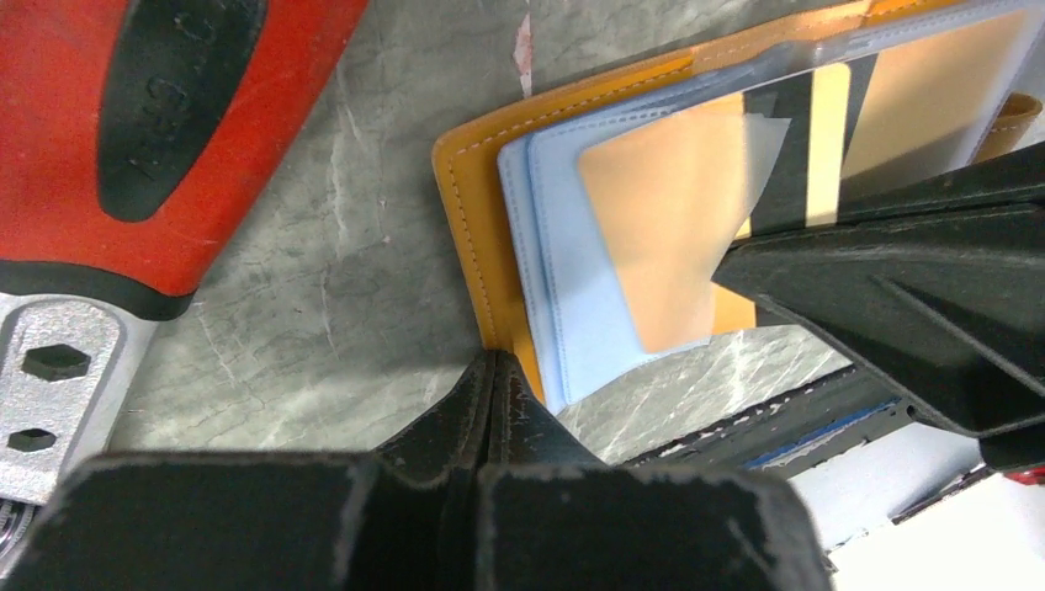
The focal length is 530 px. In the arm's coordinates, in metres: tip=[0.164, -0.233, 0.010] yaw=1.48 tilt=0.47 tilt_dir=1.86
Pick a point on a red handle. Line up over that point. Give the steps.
Red handle: at (154, 246)
Spot straight below the gripper: (494, 352)
Gap right in the picture ~ -0.061 m
Gap up in the picture ~ 0.065 m
Picture right, in the arm's axes = (cos(yaw), sin(yaw)) = (cos(1.48), sin(1.48)) = (0.091, 0.996)
Picture up, in the arm's axes = (-sin(yaw), cos(yaw)) = (-0.996, 0.091)
Move = gap right * picture right + gap up * picture up = -0.061 * (0.091, 0.996) + 0.065 * (-0.996, 0.091) = (-0.070, -0.055) m
Target = tip + move = (0.164, -0.233) + (-0.070, -0.055) = (0.094, -0.288) m
Length of the move = sqrt((-0.070)**2 + (-0.055)**2) = 0.089 m
Lined up before the move (within 0.02 m)? 0.089 >= 0.02, so no
